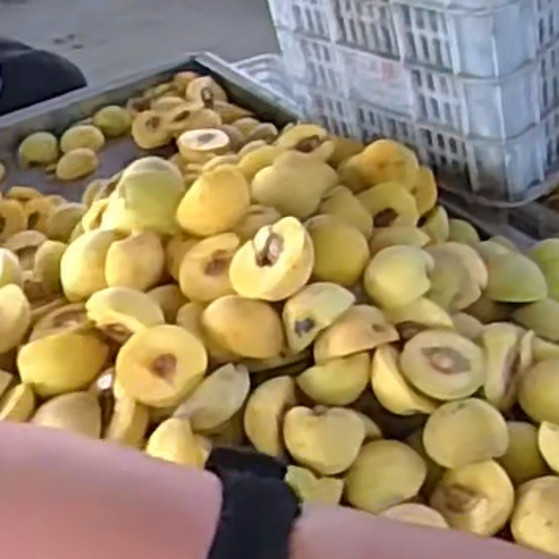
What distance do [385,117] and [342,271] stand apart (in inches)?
13.87

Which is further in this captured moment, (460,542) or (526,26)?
(526,26)

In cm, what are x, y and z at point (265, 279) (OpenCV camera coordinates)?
(-1.0, 0.0, 68.5)

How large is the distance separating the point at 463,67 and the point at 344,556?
0.750 meters

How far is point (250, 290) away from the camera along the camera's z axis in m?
0.685

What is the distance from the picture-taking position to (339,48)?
1022 mm

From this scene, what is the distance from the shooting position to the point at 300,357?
0.705 meters

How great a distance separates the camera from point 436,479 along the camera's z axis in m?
0.673

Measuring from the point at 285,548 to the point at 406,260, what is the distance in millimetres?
510

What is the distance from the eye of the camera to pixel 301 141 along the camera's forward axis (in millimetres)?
1036

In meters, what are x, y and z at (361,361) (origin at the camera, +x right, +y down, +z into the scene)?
(0.061, 0.061, 0.687)

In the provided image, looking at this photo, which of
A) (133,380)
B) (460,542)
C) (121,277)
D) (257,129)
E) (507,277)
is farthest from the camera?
(257,129)

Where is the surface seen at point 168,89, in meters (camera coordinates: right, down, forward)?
(-0.174, -0.298, 1.431)

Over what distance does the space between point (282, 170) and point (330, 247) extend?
120 mm

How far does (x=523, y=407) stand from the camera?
0.711 m

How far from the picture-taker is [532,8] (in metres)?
0.873

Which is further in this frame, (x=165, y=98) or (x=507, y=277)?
(x=165, y=98)

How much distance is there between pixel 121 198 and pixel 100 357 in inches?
5.97

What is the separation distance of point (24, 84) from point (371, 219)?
3.039 ft

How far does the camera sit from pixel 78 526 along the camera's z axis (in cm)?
21.4

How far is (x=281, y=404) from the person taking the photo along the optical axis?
67.2 cm

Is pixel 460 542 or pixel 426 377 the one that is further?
pixel 426 377

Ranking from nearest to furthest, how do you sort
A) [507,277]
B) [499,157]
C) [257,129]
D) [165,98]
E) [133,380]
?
[133,380] → [507,277] → [499,157] → [257,129] → [165,98]
